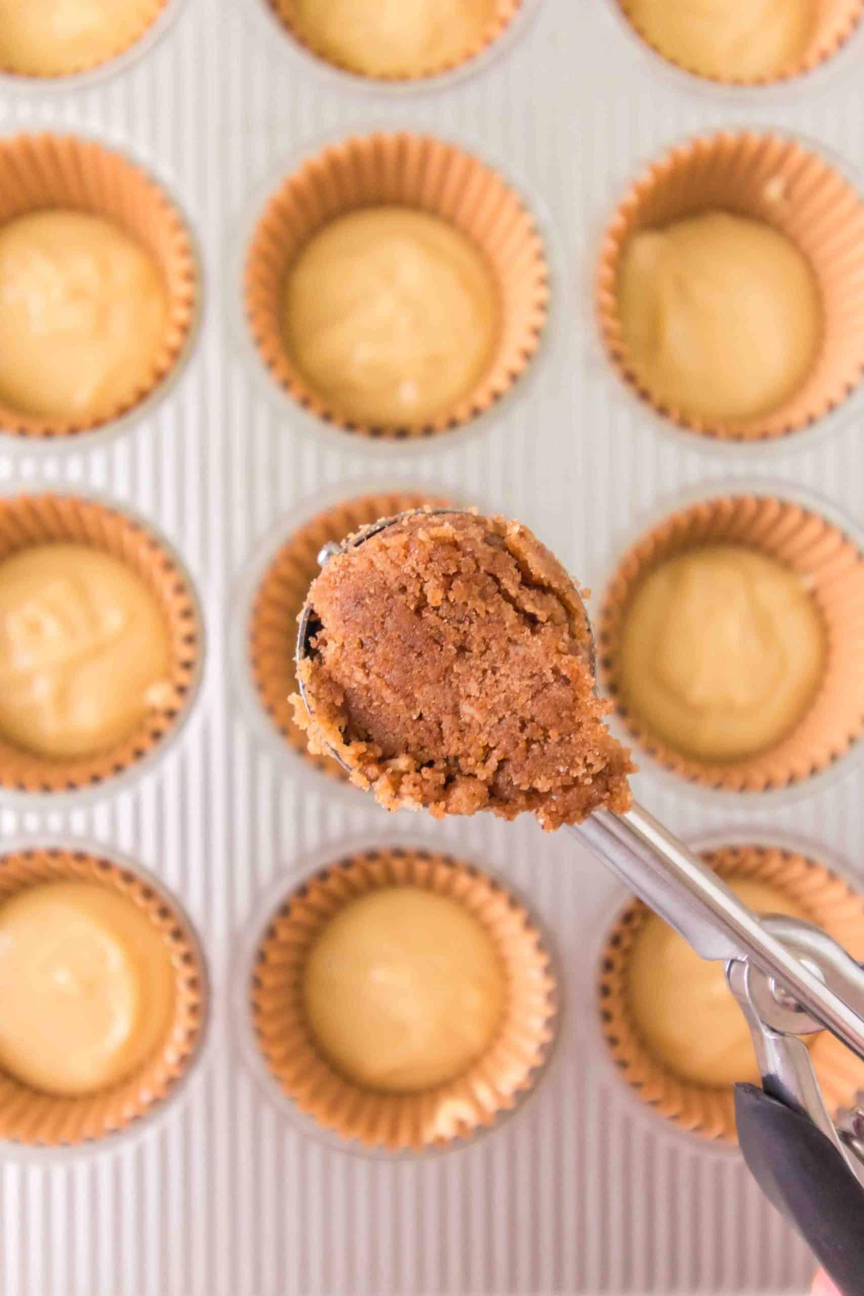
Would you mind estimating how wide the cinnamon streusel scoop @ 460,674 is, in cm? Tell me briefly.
5 cm

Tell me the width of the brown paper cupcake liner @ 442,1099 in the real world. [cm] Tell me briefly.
About 7 cm.

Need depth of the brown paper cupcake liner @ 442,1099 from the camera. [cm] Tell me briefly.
Maybe 32 cm.

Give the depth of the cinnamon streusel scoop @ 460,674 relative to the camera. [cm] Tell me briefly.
Approximately 22 cm.

